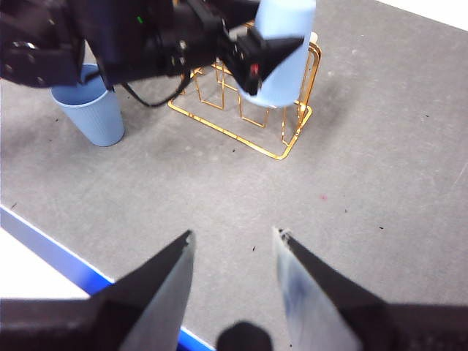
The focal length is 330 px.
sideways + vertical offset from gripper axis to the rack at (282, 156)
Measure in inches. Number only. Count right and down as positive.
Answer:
(+2.7, +3.5)
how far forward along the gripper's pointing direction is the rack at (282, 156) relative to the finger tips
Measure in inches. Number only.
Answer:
15.0
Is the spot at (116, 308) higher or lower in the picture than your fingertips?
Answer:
lower
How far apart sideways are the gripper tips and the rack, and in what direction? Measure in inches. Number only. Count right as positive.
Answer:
+2.7
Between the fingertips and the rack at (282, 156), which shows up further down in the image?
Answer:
the fingertips
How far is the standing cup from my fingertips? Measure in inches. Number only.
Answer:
15.0
